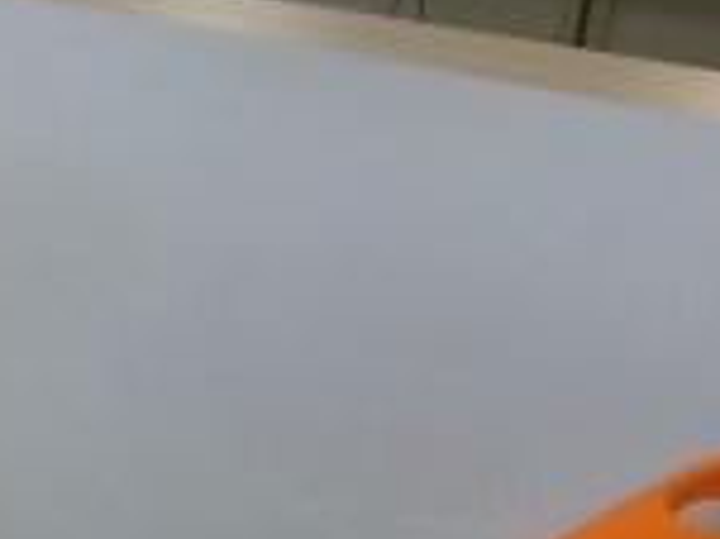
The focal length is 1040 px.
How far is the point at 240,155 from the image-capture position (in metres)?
0.332

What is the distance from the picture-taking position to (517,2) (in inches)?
56.93

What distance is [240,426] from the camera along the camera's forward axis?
22.3 centimetres

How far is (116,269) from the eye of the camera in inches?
10.70

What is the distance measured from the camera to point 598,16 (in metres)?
1.443

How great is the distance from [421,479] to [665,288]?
0.336 feet

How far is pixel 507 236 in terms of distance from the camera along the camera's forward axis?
0.978 feet

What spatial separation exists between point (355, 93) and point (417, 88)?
0.075 feet

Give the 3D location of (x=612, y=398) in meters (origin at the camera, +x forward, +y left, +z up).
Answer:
(0.240, -0.057, -0.030)

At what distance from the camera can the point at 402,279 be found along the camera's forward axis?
276 mm

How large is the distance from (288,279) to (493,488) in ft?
0.285

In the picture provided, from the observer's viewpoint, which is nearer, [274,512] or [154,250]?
[274,512]

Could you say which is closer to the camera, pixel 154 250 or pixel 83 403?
pixel 83 403

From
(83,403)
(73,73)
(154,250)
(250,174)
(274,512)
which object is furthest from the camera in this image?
(73,73)

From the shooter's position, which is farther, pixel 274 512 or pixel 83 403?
pixel 83 403

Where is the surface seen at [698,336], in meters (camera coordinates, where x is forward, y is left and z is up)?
(0.263, -0.082, -0.017)

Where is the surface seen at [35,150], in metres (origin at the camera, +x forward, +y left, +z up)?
(0.327, 0.104, 0.038)

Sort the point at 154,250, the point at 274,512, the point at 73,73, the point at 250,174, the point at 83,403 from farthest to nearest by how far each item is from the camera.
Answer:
the point at 73,73
the point at 250,174
the point at 154,250
the point at 83,403
the point at 274,512

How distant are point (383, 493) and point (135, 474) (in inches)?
2.00

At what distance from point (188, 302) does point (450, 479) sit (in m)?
0.086

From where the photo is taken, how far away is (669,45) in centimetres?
143.9

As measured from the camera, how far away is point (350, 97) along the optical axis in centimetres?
37.2

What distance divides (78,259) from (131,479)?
88mm
